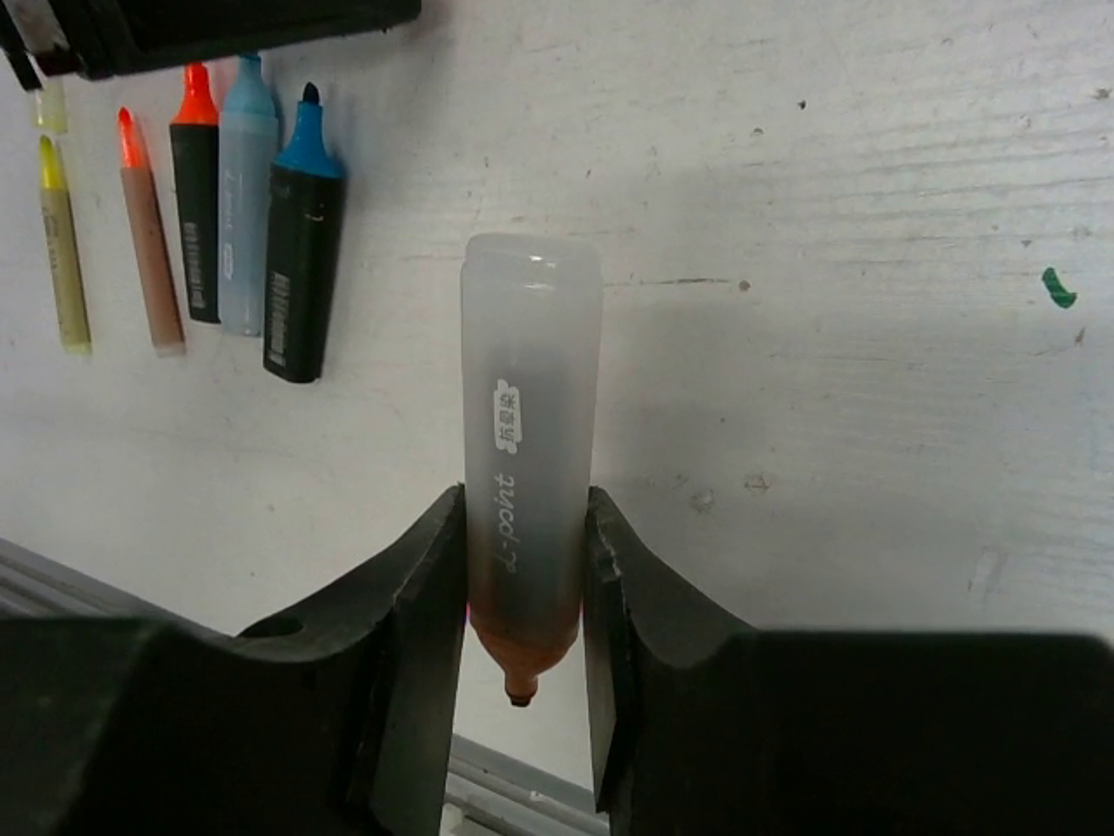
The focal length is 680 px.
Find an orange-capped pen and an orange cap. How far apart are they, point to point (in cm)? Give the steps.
Orange-capped pen: at (141, 199), depth ≈ 28.7 cm
Orange cap: at (199, 112), depth ≈ 24.7 cm
Difference in the image plane ≈ 4.9 cm
Depth difference = 28.7 − 24.7 = 4.0 cm
Total distance = √(difference in the image plane² + depth difference²) = √(4.9² + 4.0²) = 6.3 cm
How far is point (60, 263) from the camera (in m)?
0.33
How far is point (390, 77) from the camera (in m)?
0.21
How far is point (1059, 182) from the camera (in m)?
0.13
